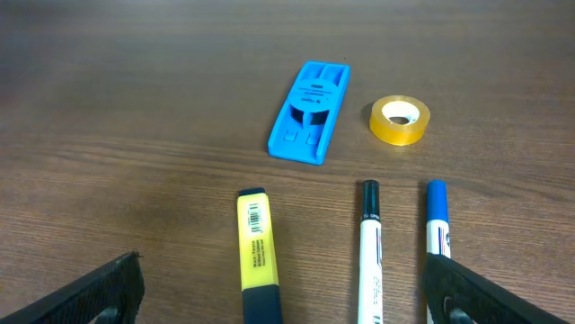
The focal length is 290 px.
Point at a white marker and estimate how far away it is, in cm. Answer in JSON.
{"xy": [368, 243], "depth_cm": 20.8}
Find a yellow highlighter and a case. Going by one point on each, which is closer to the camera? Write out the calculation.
Yellow highlighter: pixel (256, 238), depth ≈ 21.3 cm
Case: pixel (309, 110), depth ≈ 28.5 cm
Comparison: 21.3 < 28.5
Answer: yellow highlighter
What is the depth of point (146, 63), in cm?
41.7
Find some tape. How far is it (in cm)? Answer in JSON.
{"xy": [401, 121], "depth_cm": 30.4}
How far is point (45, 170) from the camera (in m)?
0.294
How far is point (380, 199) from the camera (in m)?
0.247
